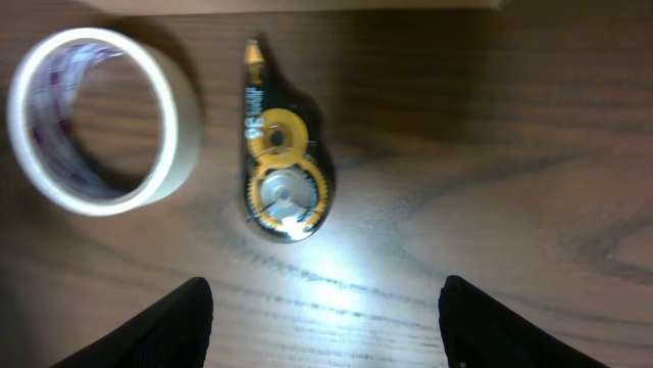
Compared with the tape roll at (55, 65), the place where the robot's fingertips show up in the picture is lower.
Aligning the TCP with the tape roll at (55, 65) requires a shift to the left.
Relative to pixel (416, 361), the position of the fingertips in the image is higher.
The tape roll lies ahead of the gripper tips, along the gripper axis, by 10 centimeters.
